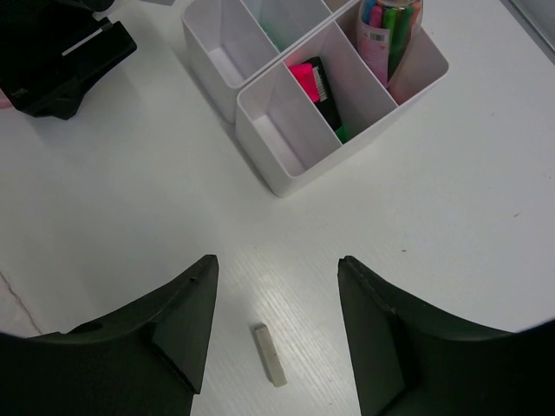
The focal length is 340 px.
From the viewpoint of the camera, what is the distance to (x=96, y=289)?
31.0 cm

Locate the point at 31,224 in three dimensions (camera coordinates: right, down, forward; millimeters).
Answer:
(-233, 12, 312)

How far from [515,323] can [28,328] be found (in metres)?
0.491

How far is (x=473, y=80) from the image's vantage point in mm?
446

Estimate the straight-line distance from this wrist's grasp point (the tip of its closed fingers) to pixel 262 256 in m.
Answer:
0.198

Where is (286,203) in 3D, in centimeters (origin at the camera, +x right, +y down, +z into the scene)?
(0.3, -1.0, 36.2)

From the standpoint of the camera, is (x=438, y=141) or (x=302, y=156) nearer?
(x=302, y=156)

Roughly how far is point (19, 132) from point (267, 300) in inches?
11.51

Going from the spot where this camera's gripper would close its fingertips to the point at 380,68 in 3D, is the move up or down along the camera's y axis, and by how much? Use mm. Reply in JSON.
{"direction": "up", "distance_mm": 142}

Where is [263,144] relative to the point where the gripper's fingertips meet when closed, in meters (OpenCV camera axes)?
(-0.016, -0.083, 0.158)

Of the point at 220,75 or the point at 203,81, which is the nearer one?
the point at 220,75

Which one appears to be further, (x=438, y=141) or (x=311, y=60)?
(x=438, y=141)

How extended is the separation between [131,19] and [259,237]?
0.926 ft

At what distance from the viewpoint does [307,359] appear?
33.1cm

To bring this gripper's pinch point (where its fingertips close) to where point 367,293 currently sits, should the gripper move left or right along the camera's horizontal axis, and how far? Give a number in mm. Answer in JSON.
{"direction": "right", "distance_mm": 28}

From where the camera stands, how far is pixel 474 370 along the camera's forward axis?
0.163 feet

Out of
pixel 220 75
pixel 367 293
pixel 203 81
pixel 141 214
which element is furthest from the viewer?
pixel 203 81

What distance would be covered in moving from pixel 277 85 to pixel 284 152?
0.245ft

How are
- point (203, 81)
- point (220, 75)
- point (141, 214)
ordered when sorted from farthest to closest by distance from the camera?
point (203, 81)
point (141, 214)
point (220, 75)

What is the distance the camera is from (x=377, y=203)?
381 millimetres

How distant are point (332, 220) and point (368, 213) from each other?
4.3 cm

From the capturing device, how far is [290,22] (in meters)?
0.343

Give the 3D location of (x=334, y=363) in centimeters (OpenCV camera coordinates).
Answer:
(5.0, 14.9, 33.4)

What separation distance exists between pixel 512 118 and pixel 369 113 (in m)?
0.263

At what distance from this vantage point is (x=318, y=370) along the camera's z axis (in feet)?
1.083

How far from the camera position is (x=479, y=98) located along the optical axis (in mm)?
442

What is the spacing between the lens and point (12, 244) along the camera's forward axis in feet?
1.002
